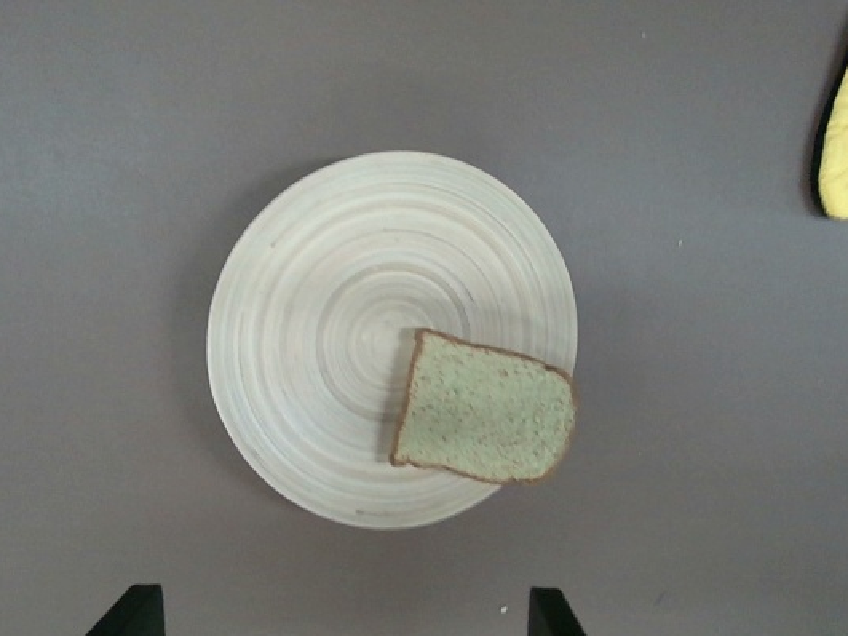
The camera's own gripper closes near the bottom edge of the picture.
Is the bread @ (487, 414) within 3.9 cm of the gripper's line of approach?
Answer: no
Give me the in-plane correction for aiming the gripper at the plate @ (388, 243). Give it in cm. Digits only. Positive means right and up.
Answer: [1.3, 15.0]
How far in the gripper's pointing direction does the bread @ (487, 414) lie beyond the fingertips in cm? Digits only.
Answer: 35.6
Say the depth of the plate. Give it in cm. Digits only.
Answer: 49.4
